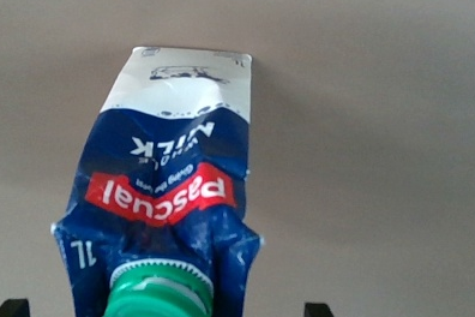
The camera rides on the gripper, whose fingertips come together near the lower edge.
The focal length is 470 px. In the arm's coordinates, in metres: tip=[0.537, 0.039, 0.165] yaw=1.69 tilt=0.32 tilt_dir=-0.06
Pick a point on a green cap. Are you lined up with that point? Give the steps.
Green cap: pixel (161, 315)
Spot straight below the gripper: (171, 313)
Error right in the image ≈ 0.001 m
Error up in the image ≈ 0.029 m
Image right, in the arm's axes = (cos(yaw), sin(yaw)) = (cos(1.69), sin(1.69)) = (-0.119, 0.993)
Image up, in the arm's axes = (-sin(yaw), cos(yaw)) = (-0.993, -0.119)
Move = error right × image right + error up × image up = 0.001 × (-0.119, 0.993) + 0.029 × (-0.993, -0.119) = (-0.029, -0.002) m
New position = tip + move = (0.537, 0.039) + (-0.029, -0.002) = (0.508, 0.037) m
Distance to move = √((-0.029)² + (-0.002)²) = 0.029 m
Lined up (within 0.02 m)? 0.029 ≥ 0.02, so no
